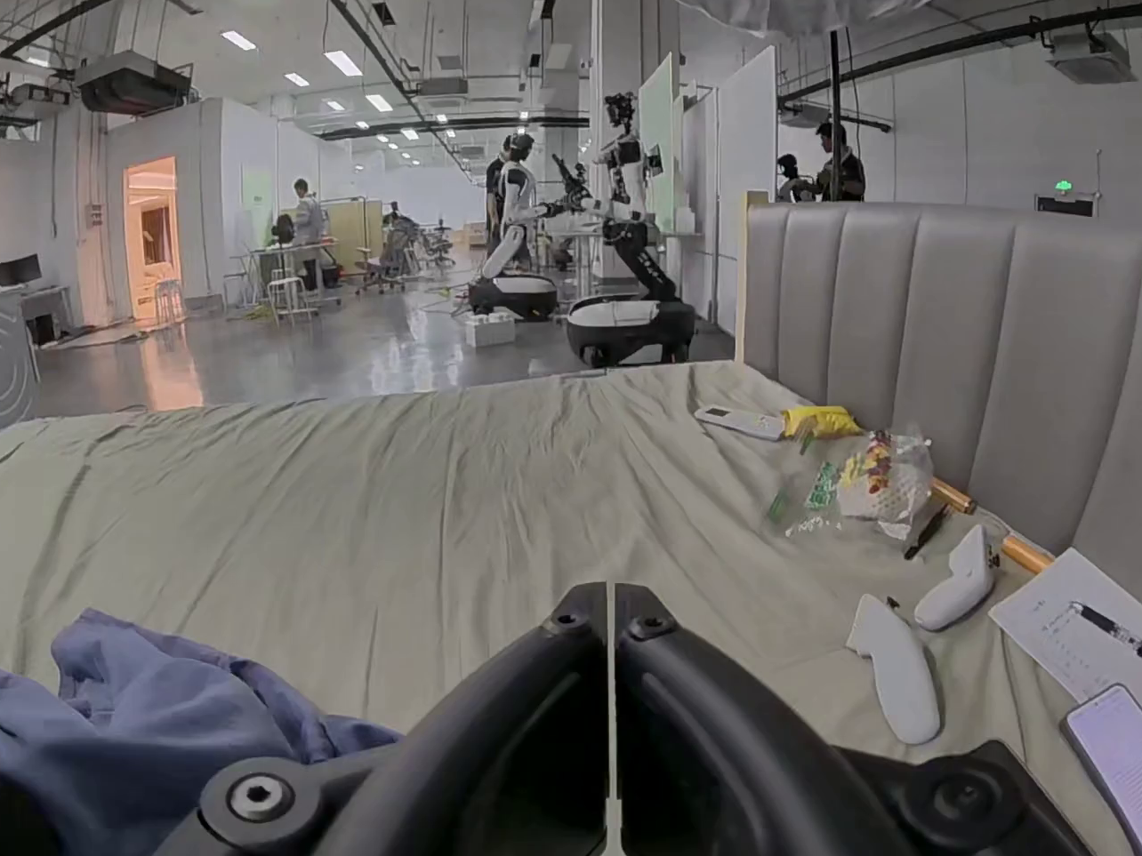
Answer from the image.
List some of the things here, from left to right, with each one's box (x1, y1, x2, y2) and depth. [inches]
- white remote control: [695, 405, 784, 441]; 28.4 in
- clear plastic bag: [767, 460, 840, 538]; 21.2 in
- yellow snack package: [783, 405, 864, 438]; 27.5 in
- clear plastic bag: [837, 427, 933, 541]; 18.6 in
- white game controller: [846, 595, 940, 745]; 11.0 in
- white game controller: [914, 524, 993, 631]; 14.0 in

